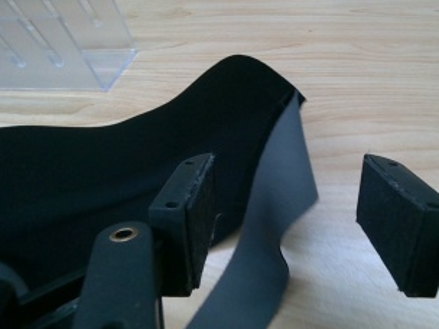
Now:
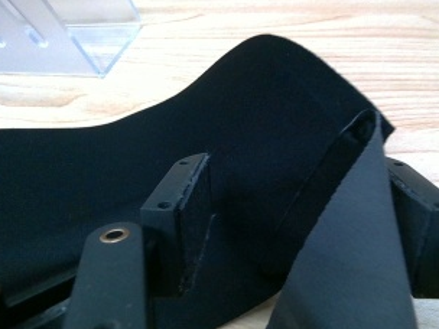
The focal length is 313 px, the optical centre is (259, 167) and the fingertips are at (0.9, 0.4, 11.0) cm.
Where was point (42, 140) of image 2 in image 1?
[60, 137]
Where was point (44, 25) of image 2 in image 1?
[63, 49]
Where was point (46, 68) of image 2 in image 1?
[59, 84]
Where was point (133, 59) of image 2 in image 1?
[131, 77]
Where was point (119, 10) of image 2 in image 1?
[117, 39]
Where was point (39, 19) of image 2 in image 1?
[61, 45]
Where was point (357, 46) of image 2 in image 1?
[305, 66]
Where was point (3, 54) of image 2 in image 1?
[22, 72]
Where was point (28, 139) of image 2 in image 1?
[46, 134]
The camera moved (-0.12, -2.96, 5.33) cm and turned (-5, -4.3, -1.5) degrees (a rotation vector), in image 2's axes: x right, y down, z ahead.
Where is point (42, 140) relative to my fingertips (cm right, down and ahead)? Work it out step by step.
Same point in image 1: (60, 137)
Lens distortion: small
With the camera's turn undone = (60, 137) rotated by (5, 4.3, 1.5) degrees = (90, 106)
Disparity in x = 90 − 42 = 48 px
Pixels from centre = 90 − 259 = -169 px
Depth = (focal length × move right − pixels from centre × move ahead) ÷ disparity = (313 × (-0.12) − (-169) × 5.33) ÷ 48 = (-37.56 − (-900.77)) ÷ 48 = 863.21 ÷ 48 = 18.0 cm
Right of the camera = (x − centre x) × depth ÷ focal length = (42 − 259) × 18.0 ÷ 313 = -12.5 cm
Down from the camera = (y − centre y) × depth ÷ focal length = (140 − 167) × 18.0 ÷ 313 = -1.6 cm
From the fingertips = (right, down, depth) − fingertips = (-12.5, -1.6, 18.0) − (0.9, 0.4, 11.0) = (-13.4, -2.0, 7.0) cm
Would the fingertips close on that exact spot? no
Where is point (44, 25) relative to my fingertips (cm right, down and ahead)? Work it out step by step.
Same point in image 1: (63, 49)
Lens distortion: small
With the camera's turn undone = (63, 49) rotated by (5, 4.3, 1.5) degrees = (91, 18)
Disparity in x = 91 − 44 = 47 px
Pixels from centre = 91 − 259 = -168 px
Depth = (focal length × move right − pixels from centre × move ahead) ÷ disparity = (313 × (-0.12) − (-168) × 5.33) ÷ 47 = (-37.56 − (-895.44)) ÷ 47 = 857.88 ÷ 47 = 18.3 cm
Right of the camera ≈ -12.8 cm
Down from the camera ≈ -8.4 cm
From the fingertips = (right, down, depth) − fingertips = (-12.8, -8.4, 18.3) − (0.9, 0.4, 11.0) = (-13.7, -8.8, 7.3) cm
Would the fingertips close on that exact spot? no
